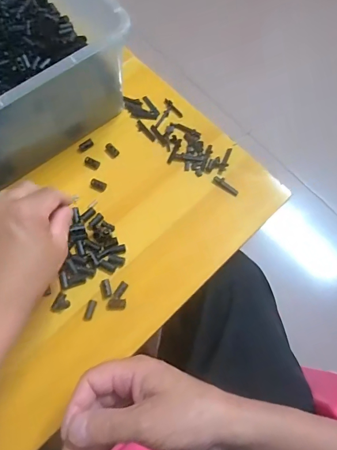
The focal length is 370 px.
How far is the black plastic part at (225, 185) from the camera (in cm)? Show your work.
Edge pixels: (213, 177), (238, 193)
Actual span ≈ 3.7 cm
Span in pixels = √((238 - 213)² + (193 - 177)²) = 30 px
Distance = focal length · actual span / span in pixels = 370 · 3.7 / 30 = 45.6 cm
